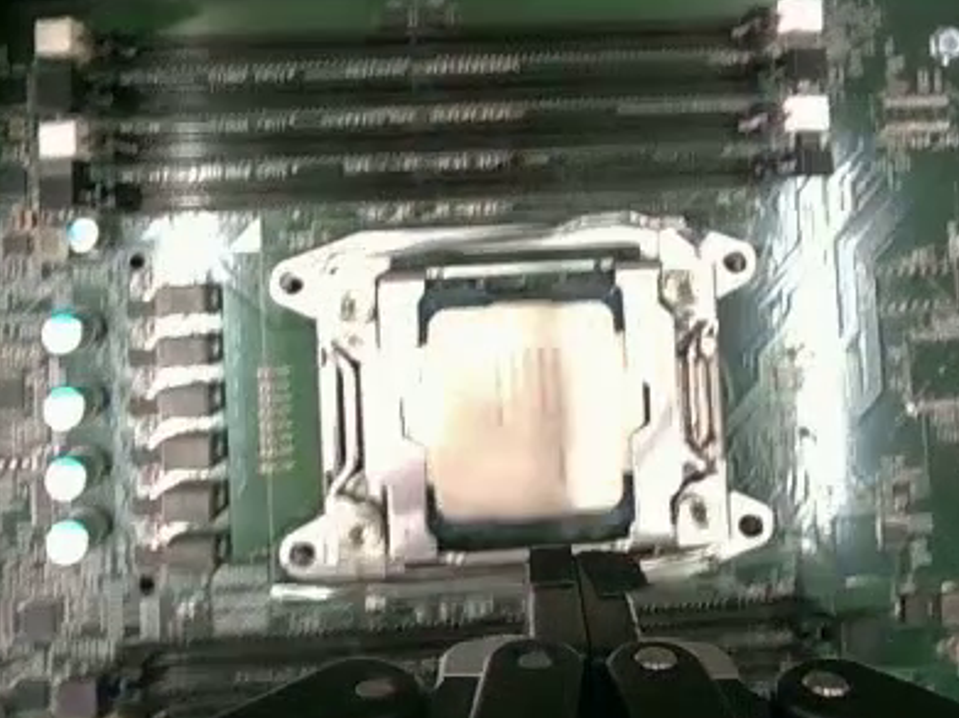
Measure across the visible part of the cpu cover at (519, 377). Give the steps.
True size ~ 6.4 cm
Edges: (513, 234), (526, 545)
Size in the image = sqrt((526 - 513)**2 + (545 - 234)**2) = 311 px
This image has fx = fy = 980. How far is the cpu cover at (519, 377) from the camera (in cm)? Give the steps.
Distance = focal length * true size / size in the image = 980 * 6.4 / 311 = 20.2 cm
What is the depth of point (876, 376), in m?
0.212
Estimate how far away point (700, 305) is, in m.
0.205
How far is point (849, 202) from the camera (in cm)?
21.4
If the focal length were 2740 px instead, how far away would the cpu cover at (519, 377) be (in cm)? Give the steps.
Distance = focal length * true size / size in the image = 2740 * 6.4 / 311 = 56.4 cm
